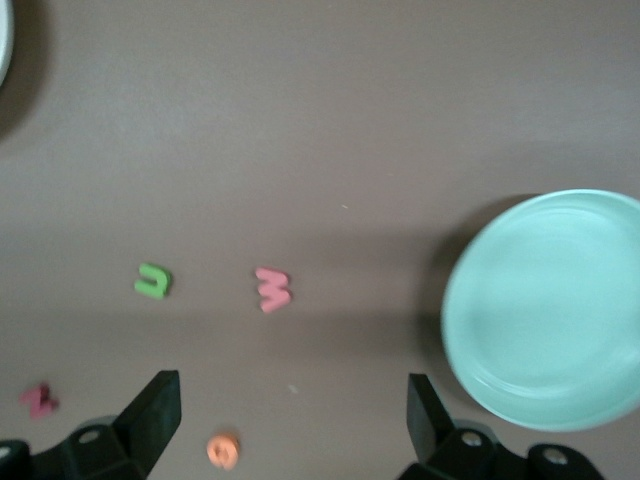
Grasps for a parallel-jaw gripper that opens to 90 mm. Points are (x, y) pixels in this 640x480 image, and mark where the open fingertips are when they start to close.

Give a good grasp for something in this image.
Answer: [[129, 268], [182, 288]]

